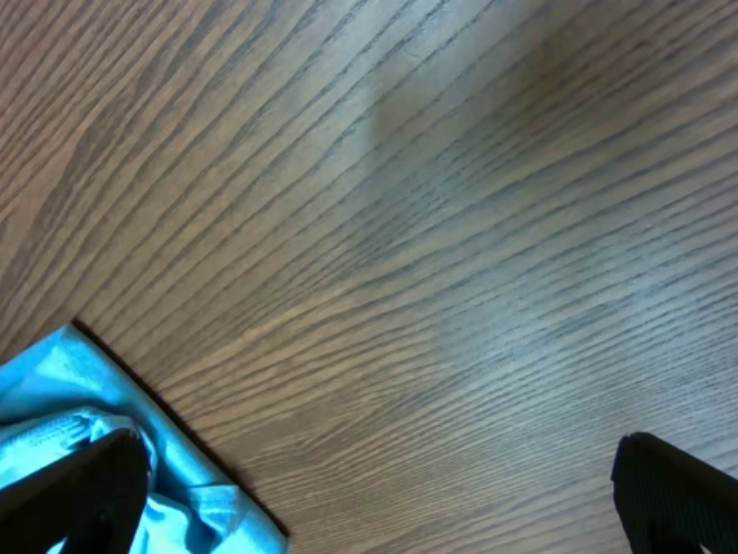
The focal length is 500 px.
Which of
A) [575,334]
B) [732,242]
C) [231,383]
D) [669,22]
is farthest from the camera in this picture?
[231,383]

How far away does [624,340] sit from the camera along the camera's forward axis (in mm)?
217

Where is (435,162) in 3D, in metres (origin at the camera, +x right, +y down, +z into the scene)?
(0.027, -0.046, 0.198)

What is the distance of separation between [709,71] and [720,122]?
0.02 metres

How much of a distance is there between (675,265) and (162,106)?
22.2cm

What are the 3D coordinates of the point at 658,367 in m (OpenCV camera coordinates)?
(0.129, 0.040, 0.219)

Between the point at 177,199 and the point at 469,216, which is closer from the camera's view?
the point at 469,216

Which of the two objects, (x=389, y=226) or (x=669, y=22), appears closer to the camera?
(x=669, y=22)

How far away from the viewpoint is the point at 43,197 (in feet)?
0.81

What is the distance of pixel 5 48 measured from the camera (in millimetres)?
215

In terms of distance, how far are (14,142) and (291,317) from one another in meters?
0.15

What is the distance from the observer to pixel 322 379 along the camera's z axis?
0.872 feet

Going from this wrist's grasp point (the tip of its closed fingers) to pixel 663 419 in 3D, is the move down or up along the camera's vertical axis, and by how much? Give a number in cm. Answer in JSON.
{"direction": "down", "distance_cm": 3.3}

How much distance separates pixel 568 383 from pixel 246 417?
17.9 centimetres

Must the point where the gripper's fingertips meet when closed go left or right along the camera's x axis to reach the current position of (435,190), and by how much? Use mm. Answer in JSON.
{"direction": "right", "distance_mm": 25}

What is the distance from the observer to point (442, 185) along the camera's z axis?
0.20 metres

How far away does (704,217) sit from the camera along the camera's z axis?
0.18 metres

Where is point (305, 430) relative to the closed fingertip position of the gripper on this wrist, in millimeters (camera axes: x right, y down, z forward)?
(-38, 53, 192)

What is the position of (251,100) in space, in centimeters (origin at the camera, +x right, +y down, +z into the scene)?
(-4.8, -7.1, 20.2)

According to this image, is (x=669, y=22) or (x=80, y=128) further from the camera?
(x=80, y=128)

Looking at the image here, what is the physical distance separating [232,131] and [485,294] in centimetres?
12.9

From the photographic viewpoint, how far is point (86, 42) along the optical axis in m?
0.20

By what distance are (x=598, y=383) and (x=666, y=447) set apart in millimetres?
161

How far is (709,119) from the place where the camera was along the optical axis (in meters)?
0.17

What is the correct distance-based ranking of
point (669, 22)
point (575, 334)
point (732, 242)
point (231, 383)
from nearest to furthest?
point (669, 22) < point (732, 242) < point (575, 334) < point (231, 383)

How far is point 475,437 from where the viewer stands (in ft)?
0.86

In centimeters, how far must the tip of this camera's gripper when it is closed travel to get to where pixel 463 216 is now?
13.1
